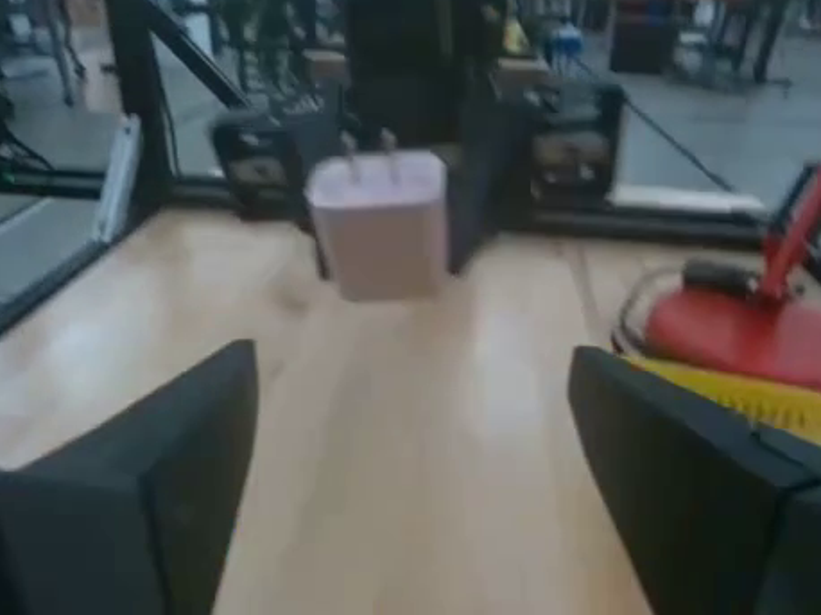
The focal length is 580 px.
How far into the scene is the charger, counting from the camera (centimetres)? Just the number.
18.5
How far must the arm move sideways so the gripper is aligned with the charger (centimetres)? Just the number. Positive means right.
-0.9
